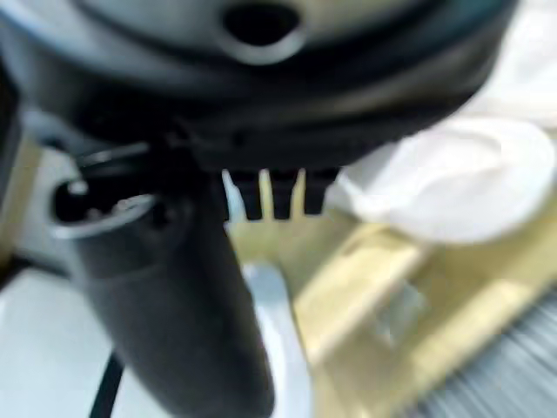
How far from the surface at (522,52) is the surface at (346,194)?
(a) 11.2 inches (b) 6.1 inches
b
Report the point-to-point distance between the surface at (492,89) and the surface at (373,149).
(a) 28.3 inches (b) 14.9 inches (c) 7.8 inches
c
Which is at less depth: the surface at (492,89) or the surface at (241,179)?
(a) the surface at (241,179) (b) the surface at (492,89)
a
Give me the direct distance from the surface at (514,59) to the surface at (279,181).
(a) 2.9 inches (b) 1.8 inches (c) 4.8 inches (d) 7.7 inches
d
